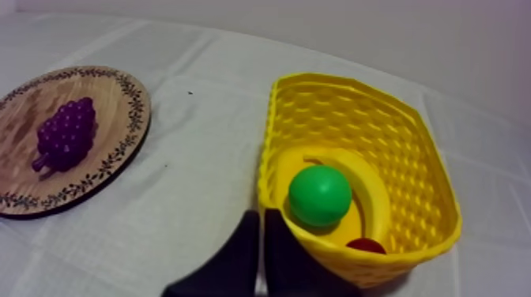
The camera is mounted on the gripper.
how wide would u say the round green fruit near (319, 195) is
[centimeters] Reply in plain English. Answer: roughly 6.4 cm
I want to know how far the banana near (369, 189) is from the camera. [centimeters] Reply in plain English. Answer: It's about 33.1 cm away.
